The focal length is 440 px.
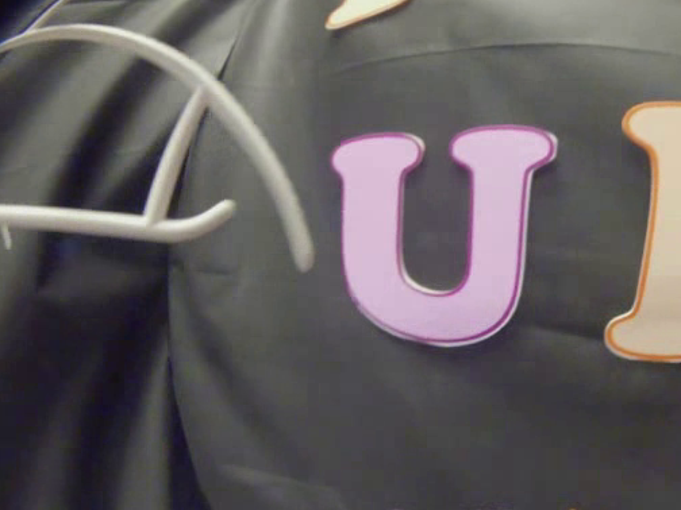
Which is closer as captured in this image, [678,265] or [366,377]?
[678,265]

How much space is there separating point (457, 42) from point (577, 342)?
0.451 metres

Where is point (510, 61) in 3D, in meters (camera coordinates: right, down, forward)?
(0.165, -0.269, 0.443)

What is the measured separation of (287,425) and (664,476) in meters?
0.523

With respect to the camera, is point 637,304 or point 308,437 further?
point 308,437

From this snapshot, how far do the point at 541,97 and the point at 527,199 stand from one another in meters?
0.135

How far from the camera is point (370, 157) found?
55.2 cm

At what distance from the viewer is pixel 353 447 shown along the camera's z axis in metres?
0.543

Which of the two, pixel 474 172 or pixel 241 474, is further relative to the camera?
pixel 241 474

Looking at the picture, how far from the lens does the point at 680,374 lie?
0.313 meters

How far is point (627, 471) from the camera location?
0.332m

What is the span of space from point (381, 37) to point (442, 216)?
1.128 ft

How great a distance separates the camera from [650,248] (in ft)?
1.073

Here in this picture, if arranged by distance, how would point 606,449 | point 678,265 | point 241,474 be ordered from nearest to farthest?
point 678,265, point 606,449, point 241,474

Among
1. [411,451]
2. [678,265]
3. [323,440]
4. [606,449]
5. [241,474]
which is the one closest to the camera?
[678,265]

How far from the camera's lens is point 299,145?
637 mm

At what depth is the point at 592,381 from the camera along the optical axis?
1.215ft

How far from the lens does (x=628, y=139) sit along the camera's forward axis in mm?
351

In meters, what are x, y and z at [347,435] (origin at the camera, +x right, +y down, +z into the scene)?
(-0.005, 0.272, 0.549)

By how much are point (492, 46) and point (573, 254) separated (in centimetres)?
31.3

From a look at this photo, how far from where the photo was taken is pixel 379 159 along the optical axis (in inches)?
21.40

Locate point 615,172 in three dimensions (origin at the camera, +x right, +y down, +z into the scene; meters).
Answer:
(0.257, -0.106, 0.359)

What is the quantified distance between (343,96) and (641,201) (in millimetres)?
433
